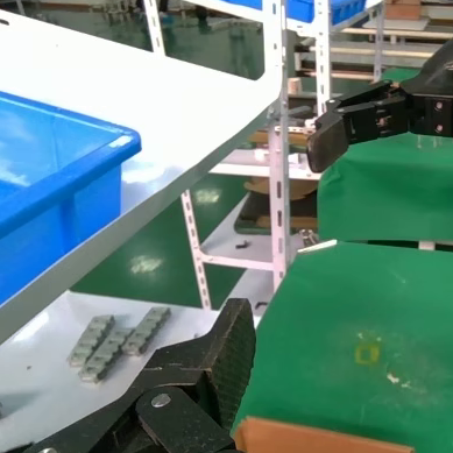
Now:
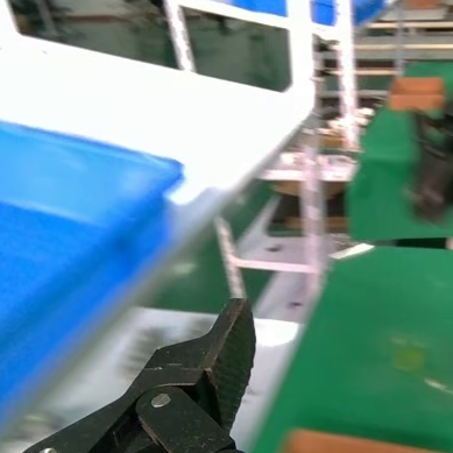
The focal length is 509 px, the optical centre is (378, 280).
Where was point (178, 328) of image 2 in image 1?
[137, 318]
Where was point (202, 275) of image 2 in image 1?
[168, 269]
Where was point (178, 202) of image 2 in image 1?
[138, 180]
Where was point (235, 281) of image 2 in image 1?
[202, 276]
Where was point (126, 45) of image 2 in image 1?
[100, 35]
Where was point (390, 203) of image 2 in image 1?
[361, 203]
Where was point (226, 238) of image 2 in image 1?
[194, 232]
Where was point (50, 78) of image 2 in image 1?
[8, 48]
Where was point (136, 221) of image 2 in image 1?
[84, 185]
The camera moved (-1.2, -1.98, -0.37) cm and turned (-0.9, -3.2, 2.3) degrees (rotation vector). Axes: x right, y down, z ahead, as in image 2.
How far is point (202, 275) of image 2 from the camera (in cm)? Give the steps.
Same point in image 1: (168, 269)
Lens distortion: small
Without the rotation = (168, 269) rotated by (0.9, 3.2, -2.3) degrees = (200, 269)
Parallax in y = 269 - 275 = -6 px, too small to triangulate
Depth by eye ≈ 248.9 cm
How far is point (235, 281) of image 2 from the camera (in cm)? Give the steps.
Same point in image 1: (202, 276)
Lens distortion: small
Without the rotation = (202, 276) rotated by (0.9, 3.2, -2.3) degrees = (233, 275)
Parallax in y = 275 - 281 = -6 px, too small to triangulate
Depth by eye ≈ 185.2 cm
